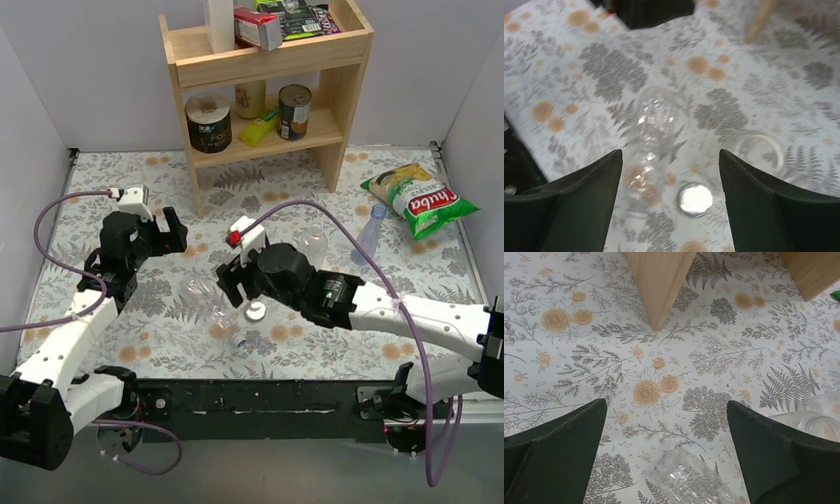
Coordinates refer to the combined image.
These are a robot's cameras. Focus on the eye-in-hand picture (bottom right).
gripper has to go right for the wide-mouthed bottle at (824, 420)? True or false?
True.
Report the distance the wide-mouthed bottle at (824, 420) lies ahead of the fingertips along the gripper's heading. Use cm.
3.9 cm ahead.
